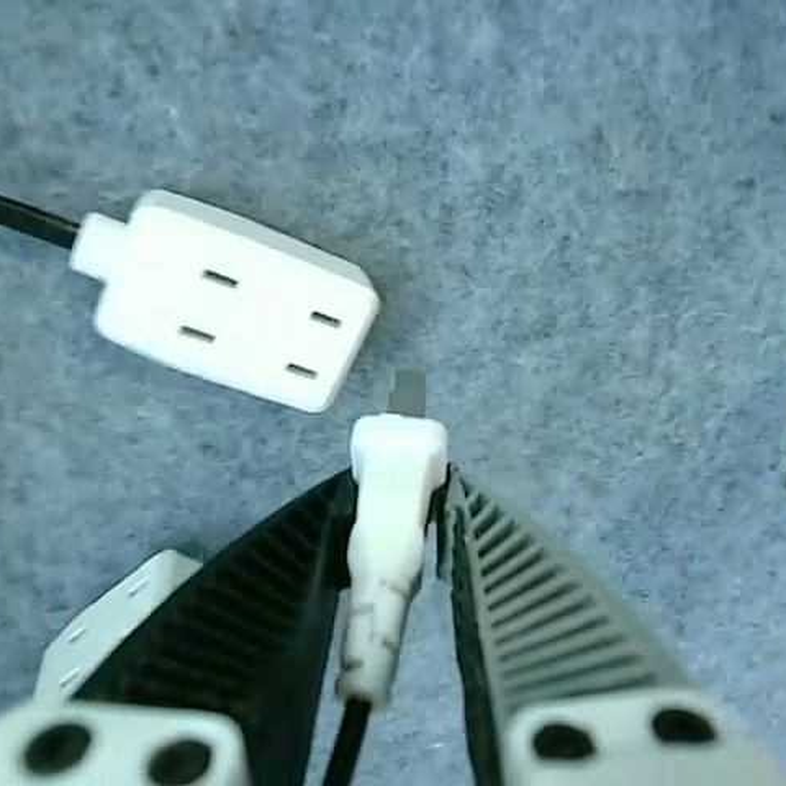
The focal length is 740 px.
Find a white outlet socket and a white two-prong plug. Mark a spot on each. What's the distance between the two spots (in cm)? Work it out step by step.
White outlet socket: at (236, 305), depth: about 14.2 cm
White two-prong plug: at (383, 542), depth: about 11.7 cm
Offset across the image: about 5.0 cm
Depth offset = 14.2 - 11.7 = 2.5 cm
Total distance = sqrt(offset across the image^2 + depth offset^2) = sqrt(5.0^2 + 2.5^2) = 5.6 cm
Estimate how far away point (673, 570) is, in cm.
22.9
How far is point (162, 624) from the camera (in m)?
0.090
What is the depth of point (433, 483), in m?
0.125
